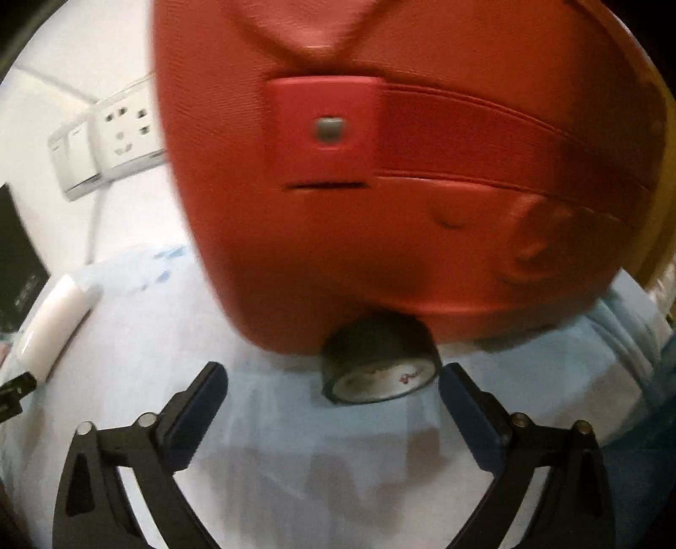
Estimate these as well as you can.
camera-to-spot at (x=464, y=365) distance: 13.3 centimetres
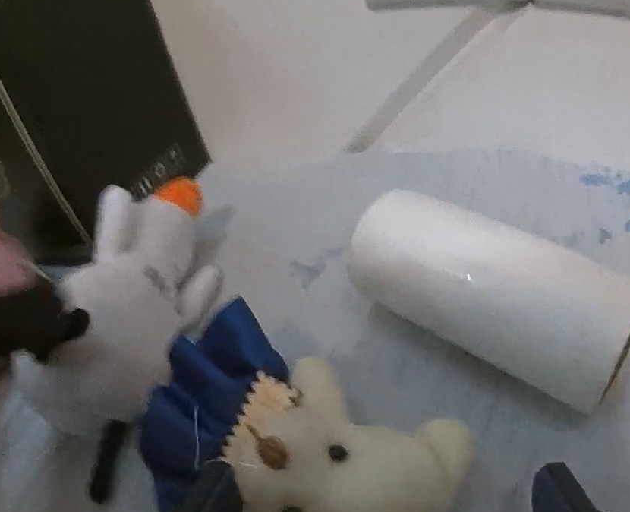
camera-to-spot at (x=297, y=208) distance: 24.6 centimetres
